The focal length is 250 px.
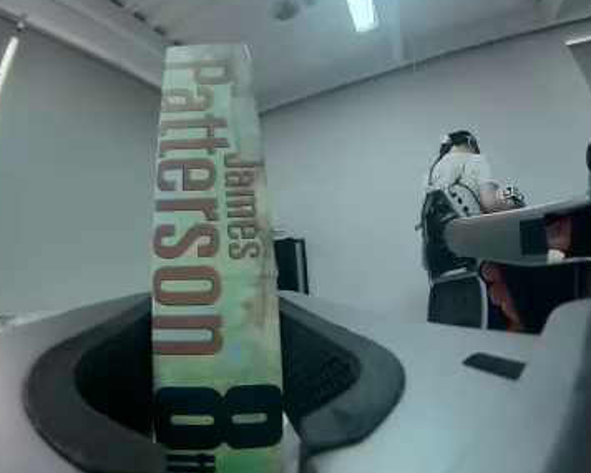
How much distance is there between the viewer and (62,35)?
85.5cm

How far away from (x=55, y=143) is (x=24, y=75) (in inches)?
20.56

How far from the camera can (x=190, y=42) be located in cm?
170.0

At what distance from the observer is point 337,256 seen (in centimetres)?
289.2

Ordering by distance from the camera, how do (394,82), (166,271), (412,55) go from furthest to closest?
(394,82), (412,55), (166,271)

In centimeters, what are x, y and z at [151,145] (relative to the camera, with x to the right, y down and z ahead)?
(-121.3, -75.5, 180.5)

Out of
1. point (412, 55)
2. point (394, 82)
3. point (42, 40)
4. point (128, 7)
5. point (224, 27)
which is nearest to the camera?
point (42, 40)

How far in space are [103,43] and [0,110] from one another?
3.130 feet

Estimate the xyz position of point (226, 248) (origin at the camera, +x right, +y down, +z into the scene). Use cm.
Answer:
(-2.3, 0.5, 8.5)

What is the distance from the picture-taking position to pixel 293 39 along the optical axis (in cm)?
196.7

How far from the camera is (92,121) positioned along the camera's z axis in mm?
1251

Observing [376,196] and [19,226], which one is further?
[376,196]

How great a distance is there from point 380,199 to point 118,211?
248.4 centimetres

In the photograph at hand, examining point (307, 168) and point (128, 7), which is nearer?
point (128, 7)

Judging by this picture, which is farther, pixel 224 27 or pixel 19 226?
pixel 224 27

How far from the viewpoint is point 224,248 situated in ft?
0.278

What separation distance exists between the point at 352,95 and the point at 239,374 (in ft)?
10.426

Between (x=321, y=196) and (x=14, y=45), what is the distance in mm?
3130

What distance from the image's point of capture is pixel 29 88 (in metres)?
0.774

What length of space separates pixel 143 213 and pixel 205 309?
2043mm

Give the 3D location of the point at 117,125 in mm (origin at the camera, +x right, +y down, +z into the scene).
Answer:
(-1348, -816, 1457)

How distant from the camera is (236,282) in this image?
8.4 centimetres

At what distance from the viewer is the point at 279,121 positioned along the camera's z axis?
2998 millimetres
